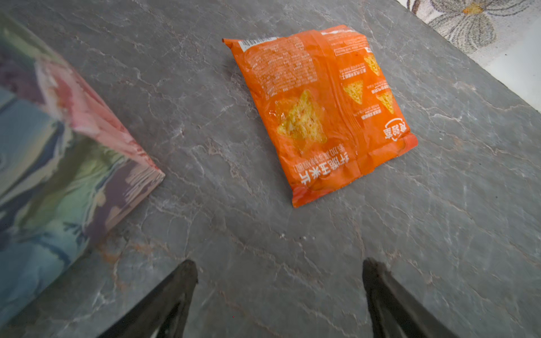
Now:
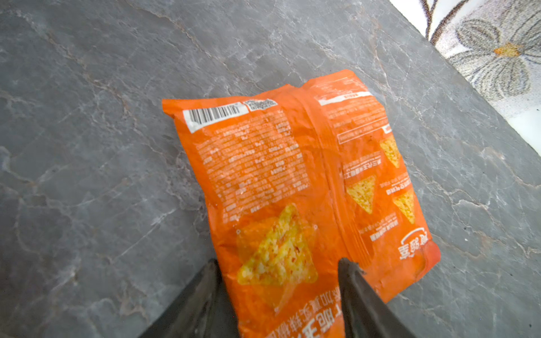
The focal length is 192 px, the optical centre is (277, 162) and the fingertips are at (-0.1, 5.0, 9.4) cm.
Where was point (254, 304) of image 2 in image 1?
[288, 146]
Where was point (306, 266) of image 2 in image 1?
[319, 132]
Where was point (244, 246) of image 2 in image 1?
[280, 112]
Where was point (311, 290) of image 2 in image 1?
[323, 147]
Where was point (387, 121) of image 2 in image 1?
[368, 45]
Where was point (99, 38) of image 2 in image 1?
[177, 11]
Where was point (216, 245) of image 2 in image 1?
[263, 113]
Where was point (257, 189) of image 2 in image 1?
[285, 77]
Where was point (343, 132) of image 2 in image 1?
[338, 48]
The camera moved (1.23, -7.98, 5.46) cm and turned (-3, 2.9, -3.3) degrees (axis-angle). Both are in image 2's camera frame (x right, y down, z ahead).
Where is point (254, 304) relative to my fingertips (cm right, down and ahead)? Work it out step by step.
Same point in image 1: (288, 146)
Lens distortion: small
Without the rotation = (288, 146) rotated by (3, -2.9, 3.3) degrees = (280, 136)
Parallax in y = 136 - 304 = -168 px
Pixels from centre = 136 - 162 = -26 px
Depth = (focal length * move down - pixels from centre * move ahead) / parallax = (192 * (-7.98) - (-26) * 5.46) / (-168) = (-1532.16 - (-141.96)) / (-168) = -1390.2 / (-168) = 8.3 cm
Right of the camera ≈ -1.0 cm
Down from the camera ≈ 5.8 cm
From the fingertips = (right, down, depth) - fingertips = (-1.0, 5.8, 8.3) - (-0.1, 5.0, 9.4) = (-0.9, 0.8, -1.1) cm
Between the fingers? yes
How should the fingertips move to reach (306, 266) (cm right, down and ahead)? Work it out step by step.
Same point in image 1: (319, 132)
Lens distortion: small
Without the rotation = (319, 132) rotated by (3, -2.9, 3.3) degrees = (311, 124)
Parallax in y = 124 - 266 = -142 px
Pixels from centre = 124 - 162 = -38 px
Depth = (focal length * move down - pixels from centre * move ahead) / parallax = (192 * (-7.98) - (-38) * 5.46) / (-142) = (-1532.16 - (-207.48)) / (-142) = -1324.68 / (-142) = 9.3 cm
Right of the camera ≈ 1.4 cm
Down from the camera ≈ 4.8 cm
From the fingertips = (right, down, depth) - fingertips = (1.4, 4.8, 9.3) - (-0.1, 5.0, 9.4) = (1.5, -0.2, -0.1) cm
Between the fingers? yes
